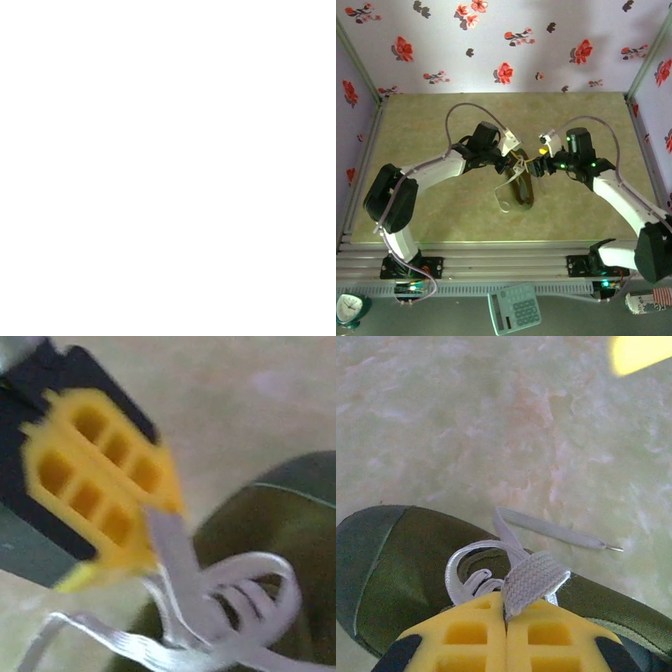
is the surface at x=62, y=341 more distant from the lens than the shoe at pixel x=325, y=532
(Y/N)
Answer:
Y
Any idea how far the shoe at pixel x=325, y=532 is from the surface at x=210, y=537 (cm)?
Answer:
Roughly 5.8 centimetres
Roughly how far is the surface at x=325, y=384 from the surface at x=69, y=365 in the actual scene (cm)?
Answer:
Roughly 24.0 centimetres
does the surface at x=210, y=537 sit further than 40 centimetres away from the lens
(Y/N)
Answer:
N
Looking at this photo, is the surface at x=209, y=418 farther from the camera than the surface at x=69, y=365? (Y/N)
Answer:
Y
Work out how far the surface at x=299, y=414 is from the camera's viewpoint. Report lengths in cm.
Answer:
Roughly 32.8 centimetres
Say the depth of the surface at x=293, y=426. Report lengths in cm.
Answer:
Roughly 32.6 centimetres
What's the straight distance from the surface at x=62, y=341 over to the surface at x=299, y=414 (cm)?
Answer:
Roughly 21.8 centimetres
